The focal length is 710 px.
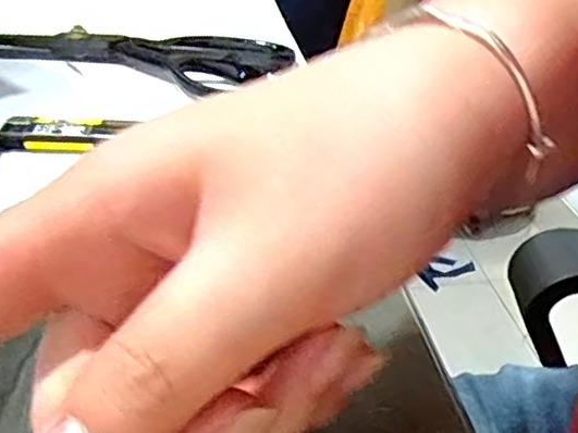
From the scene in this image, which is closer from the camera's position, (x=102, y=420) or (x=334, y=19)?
(x=102, y=420)

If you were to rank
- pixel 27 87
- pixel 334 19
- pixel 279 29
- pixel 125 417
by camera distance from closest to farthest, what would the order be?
1. pixel 125 417
2. pixel 27 87
3. pixel 279 29
4. pixel 334 19

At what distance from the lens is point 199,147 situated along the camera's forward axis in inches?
5.61

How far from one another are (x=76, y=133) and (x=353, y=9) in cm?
130.0

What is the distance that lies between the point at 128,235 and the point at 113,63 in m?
0.318

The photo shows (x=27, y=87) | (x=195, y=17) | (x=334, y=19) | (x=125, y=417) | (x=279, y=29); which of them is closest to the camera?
(x=125, y=417)

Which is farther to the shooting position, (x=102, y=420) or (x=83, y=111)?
(x=83, y=111)

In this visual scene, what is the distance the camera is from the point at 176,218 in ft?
0.476

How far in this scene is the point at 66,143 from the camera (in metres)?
0.344

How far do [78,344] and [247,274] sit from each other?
0.053 m

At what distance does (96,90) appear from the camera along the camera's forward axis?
437 millimetres

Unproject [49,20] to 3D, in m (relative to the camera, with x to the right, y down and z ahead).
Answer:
(-0.230, -0.189, 0.700)

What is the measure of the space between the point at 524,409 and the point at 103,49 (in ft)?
1.040

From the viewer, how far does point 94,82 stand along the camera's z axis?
0.441m

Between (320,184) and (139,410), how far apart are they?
53 millimetres

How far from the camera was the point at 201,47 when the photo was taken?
0.431 metres

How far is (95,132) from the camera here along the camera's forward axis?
34.4cm

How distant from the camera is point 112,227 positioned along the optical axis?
5.81 inches

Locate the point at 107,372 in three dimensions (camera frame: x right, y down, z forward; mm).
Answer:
(-33, 28, 130)

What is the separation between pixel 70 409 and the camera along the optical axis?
134 mm

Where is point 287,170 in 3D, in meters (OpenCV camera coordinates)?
(0.000, -0.009, 0.139)

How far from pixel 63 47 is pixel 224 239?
0.352 m

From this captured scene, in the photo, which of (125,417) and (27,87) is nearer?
(125,417)
